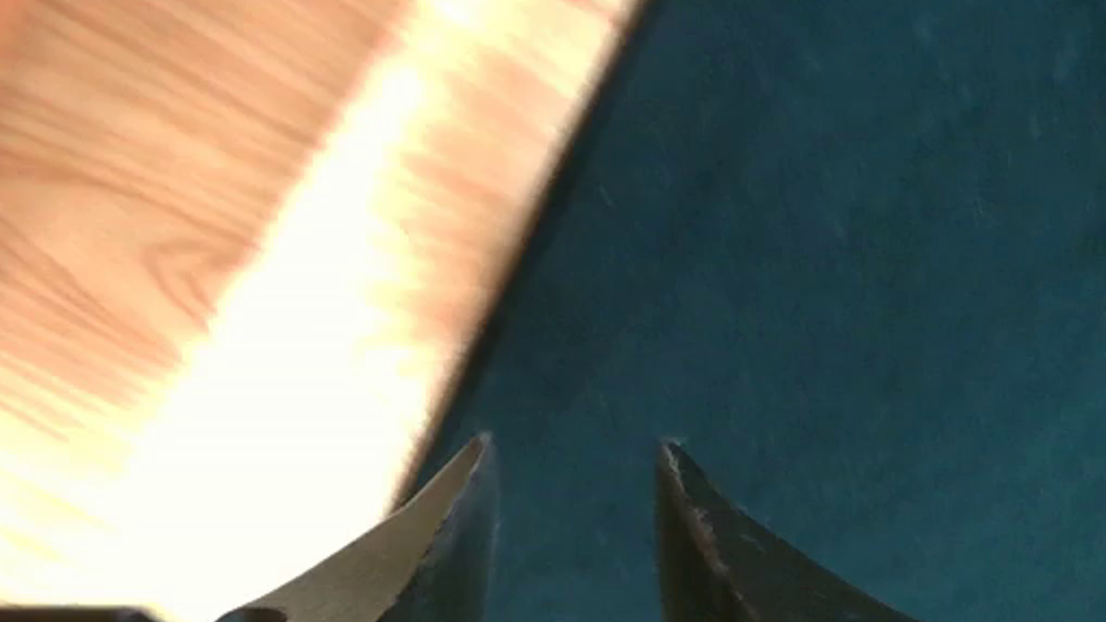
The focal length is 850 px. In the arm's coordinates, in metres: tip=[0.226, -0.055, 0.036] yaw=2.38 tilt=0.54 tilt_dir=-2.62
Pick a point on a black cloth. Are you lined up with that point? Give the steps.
Black cloth: pixel (891, 240)
Spot straight below the gripper: (542, 362)
Gap right in the image ≈ 0.075 m
Gap up in the image ≈ 0.024 m
Image right, in the arm's axes = (cos(yaw), sin(yaw)) = (cos(2.38), sin(2.38)) = (-0.724, 0.690)
Image up, in the arm's axes = (-sin(yaw), cos(yaw)) = (-0.690, -0.724)
Move = gap right × image right + gap up × image up = 0.075 × (-0.724, 0.690) + 0.024 × (-0.690, -0.724) = (-0.071, 0.034) m
Target = tip + move = (0.226, -0.055) + (-0.071, 0.034) = (0.155, -0.021) m
Distance to move = √((-0.071)² + 0.034²) = 0.079 m
Lined up (within 0.02 m)? 0.079 ≥ 0.02, so no
